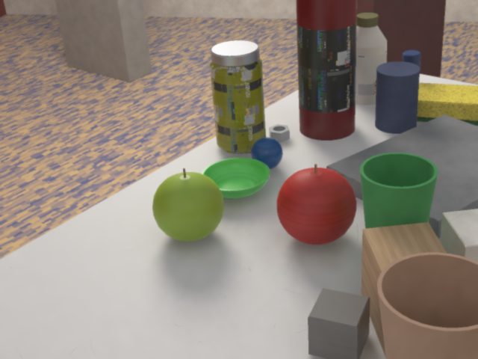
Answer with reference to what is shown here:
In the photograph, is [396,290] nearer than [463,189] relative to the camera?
Yes

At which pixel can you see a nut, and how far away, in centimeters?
[279,132], 94.3 centimeters

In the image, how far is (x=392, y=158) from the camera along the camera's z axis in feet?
2.197

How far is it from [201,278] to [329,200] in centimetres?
14.6

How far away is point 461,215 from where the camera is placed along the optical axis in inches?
25.85

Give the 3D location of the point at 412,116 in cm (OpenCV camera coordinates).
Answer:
(23.0, -8.4, 94.2)

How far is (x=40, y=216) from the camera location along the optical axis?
246.2 cm

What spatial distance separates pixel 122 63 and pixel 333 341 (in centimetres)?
311.9

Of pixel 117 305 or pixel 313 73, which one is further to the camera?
pixel 313 73

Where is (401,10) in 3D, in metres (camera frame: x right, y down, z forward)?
(0.535, -0.557, 2.337)

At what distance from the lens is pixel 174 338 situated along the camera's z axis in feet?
2.034

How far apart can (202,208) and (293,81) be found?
2783 mm

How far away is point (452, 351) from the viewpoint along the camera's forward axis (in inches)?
18.35

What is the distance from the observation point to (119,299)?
67.3 centimetres

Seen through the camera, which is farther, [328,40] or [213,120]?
[213,120]

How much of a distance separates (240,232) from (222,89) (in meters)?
0.208

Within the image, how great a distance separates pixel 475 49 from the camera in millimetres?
3656

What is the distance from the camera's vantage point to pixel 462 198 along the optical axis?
2.462 feet

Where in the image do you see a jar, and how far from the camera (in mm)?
(237, 96), 880 mm
